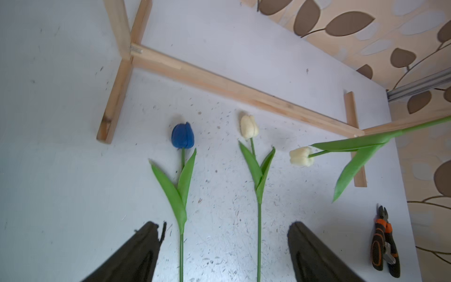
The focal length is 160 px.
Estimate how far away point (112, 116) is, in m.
0.228
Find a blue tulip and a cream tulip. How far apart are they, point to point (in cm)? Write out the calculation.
Blue tulip: at (182, 138), depth ≈ 25.3 cm
Cream tulip: at (249, 127), depth ≈ 30.5 cm
Difference in the image plane ≈ 11.8 cm
Depth difference = 30.5 − 25.3 = 5.2 cm
Straight-line distance = √(difference in the image plane² + depth difference²) = √(11.8² + 5.2²) = 12.9 cm
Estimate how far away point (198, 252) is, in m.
0.251
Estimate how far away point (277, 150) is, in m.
0.357
